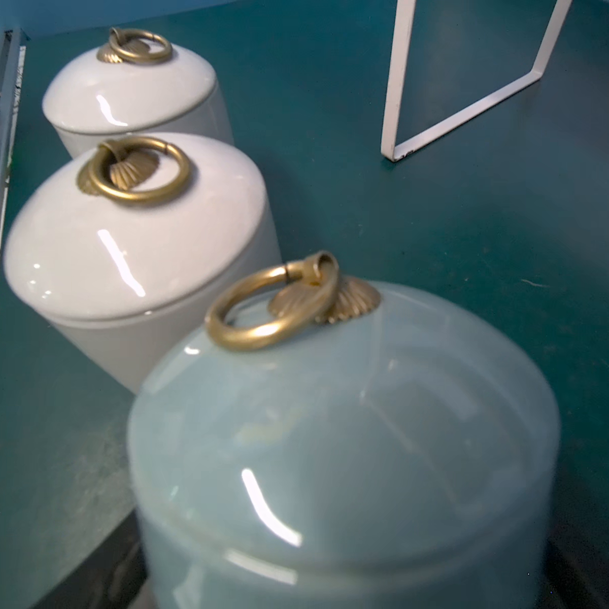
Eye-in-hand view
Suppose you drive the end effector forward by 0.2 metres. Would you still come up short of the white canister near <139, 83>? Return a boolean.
False
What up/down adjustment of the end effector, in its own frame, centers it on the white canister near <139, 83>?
Up: 9.5 centimetres.
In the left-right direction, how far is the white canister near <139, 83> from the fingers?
Left: 8.2 centimetres.
